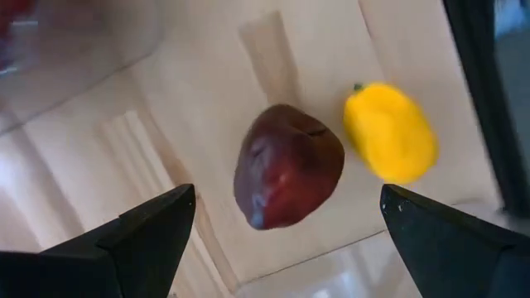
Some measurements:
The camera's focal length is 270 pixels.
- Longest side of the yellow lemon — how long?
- About 6.5 cm
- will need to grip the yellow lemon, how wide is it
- About 4.2 cm
